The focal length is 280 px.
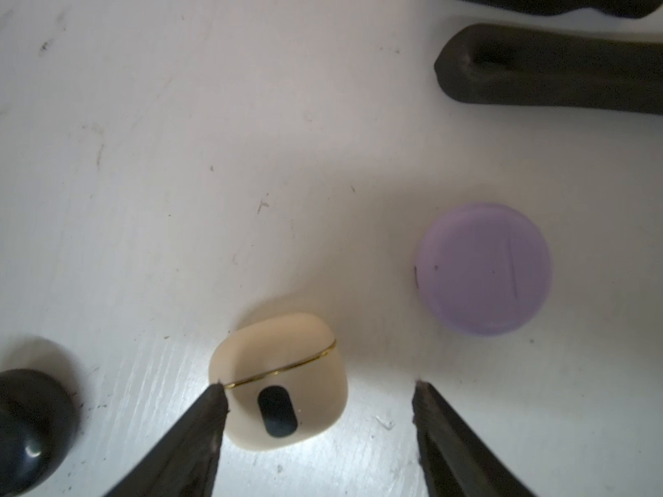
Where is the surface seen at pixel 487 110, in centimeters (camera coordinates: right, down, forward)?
(6.7, -5.6, 12.3)

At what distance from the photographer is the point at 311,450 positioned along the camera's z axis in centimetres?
12.9

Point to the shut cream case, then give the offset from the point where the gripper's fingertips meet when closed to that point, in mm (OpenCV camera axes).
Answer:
(281,357), offset (-14, -9, 12)

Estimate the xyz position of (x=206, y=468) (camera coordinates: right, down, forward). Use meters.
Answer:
(-0.037, 0.060, 0.081)

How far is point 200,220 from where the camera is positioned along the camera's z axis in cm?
12.4

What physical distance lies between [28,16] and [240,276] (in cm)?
15.4

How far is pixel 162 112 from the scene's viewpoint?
0.405 ft

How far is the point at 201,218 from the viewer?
124mm

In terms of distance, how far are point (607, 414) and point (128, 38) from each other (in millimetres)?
265

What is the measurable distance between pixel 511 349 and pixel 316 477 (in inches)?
4.02

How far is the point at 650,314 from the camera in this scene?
0.125 metres

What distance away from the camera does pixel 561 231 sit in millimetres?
125

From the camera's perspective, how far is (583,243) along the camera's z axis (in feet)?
0.410

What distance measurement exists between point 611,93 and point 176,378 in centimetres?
21.3

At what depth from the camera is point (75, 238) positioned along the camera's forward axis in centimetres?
12.4

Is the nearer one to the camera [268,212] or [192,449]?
[192,449]
